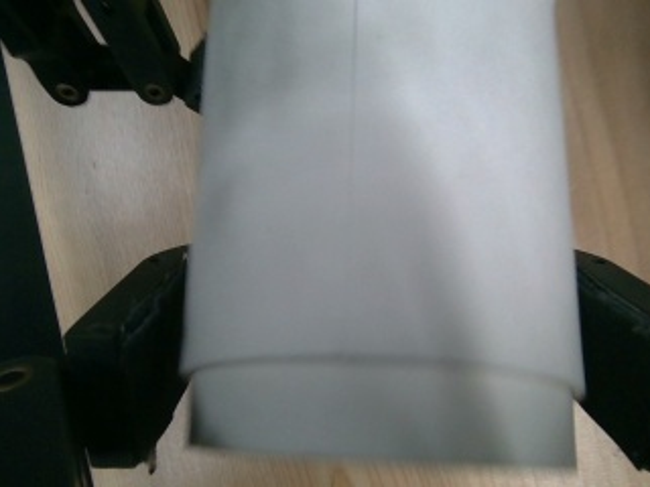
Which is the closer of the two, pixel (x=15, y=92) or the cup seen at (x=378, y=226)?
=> cup seen at (x=378, y=226)
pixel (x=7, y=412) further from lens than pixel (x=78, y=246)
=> No.
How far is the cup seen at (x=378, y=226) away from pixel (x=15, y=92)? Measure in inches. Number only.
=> 7.7
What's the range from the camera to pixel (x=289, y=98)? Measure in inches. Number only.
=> 2.4
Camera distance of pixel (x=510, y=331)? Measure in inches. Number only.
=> 2.3
